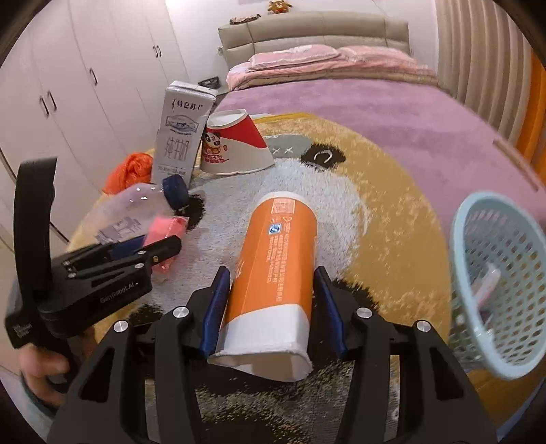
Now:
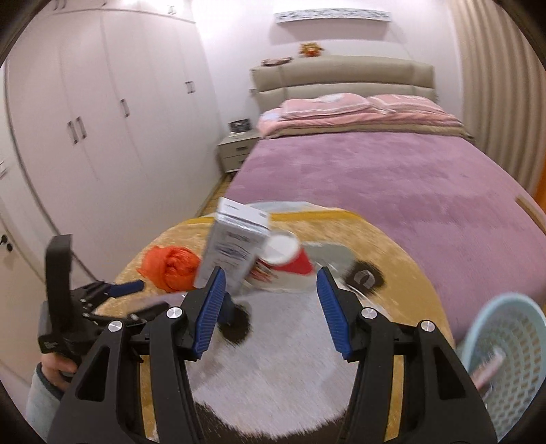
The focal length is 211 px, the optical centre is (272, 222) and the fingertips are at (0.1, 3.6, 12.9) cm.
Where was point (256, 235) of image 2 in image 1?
[203, 99]
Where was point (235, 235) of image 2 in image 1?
[183, 103]
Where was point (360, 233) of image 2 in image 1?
[318, 125]
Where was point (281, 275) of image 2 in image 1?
[231, 145]
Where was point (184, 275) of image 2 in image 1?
[142, 176]
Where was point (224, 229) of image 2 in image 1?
[172, 98]
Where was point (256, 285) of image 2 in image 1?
[210, 172]
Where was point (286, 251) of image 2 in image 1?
[233, 118]
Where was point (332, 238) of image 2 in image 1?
[289, 131]
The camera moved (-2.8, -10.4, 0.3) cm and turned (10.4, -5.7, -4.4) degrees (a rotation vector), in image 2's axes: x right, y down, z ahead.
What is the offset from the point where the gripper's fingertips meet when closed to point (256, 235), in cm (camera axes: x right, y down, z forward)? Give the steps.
Match in image 1: (203, 99)
Lens distortion: too large to triangulate
Depth by eye ≈ 19.9 cm
Right of the camera = (x - centre x) * depth / focal length = (256 - 272) * 19.9 / 211 = -1.5 cm
Down from the camera = (y - centre y) * depth / focal length = (235 - 222) * 19.9 / 211 = 1.2 cm
Offset = (right, down, depth) - fingertips = (-1.5, 1.2, 19.9) - (0.1, 3.6, 12.9) = (-1.6, -2.4, 7.0) cm
Between the fingers? no
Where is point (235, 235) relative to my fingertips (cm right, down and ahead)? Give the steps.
Match in image 1: (183, 103)
Lens distortion: too large to triangulate
Depth by eye ≈ 19.8 cm
Right of the camera = (x - centre x) * depth / focal length = (235 - 272) * 19.8 / 211 = -3.5 cm
Down from the camera = (y - centre y) * depth / focal length = (235 - 222) * 19.8 / 211 = 1.2 cm
Offset = (right, down, depth) - fingertips = (-3.5, 1.2, 19.8) - (0.1, 3.6, 12.9) = (-3.6, -2.4, 6.9) cm
Between the fingers? no
